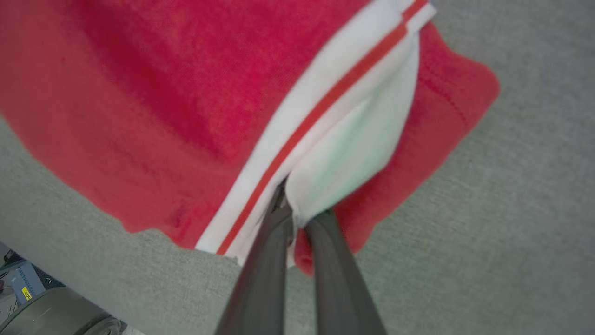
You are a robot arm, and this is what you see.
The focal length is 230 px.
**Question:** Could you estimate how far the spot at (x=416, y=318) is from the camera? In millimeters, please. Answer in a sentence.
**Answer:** From the viewpoint of this photo, the spot at (x=416, y=318) is 106 mm away.

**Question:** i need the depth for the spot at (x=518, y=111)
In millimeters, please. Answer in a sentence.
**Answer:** From the lens, the spot at (x=518, y=111) is about 96 mm away.

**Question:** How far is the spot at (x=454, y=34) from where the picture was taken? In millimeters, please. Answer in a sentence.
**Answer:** The spot at (x=454, y=34) has a depth from the camera of 94 mm.

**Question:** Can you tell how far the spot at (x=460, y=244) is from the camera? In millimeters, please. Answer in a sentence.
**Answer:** As far as I can tell, the spot at (x=460, y=244) is 110 mm from the camera.

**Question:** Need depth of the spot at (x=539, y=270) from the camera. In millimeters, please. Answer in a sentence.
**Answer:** The distance between the lens and the spot at (x=539, y=270) is 106 mm.

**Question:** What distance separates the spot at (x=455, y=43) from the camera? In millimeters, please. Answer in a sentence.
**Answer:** The spot at (x=455, y=43) appears at a camera distance of 94 mm.

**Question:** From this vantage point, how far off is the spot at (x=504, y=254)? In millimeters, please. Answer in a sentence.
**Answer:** The scene depth at the spot at (x=504, y=254) is 108 mm.

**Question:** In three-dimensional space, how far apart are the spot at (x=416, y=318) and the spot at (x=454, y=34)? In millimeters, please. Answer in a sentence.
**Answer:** The spot at (x=454, y=34) lies at a distance from the spot at (x=416, y=318) of about 131 mm.

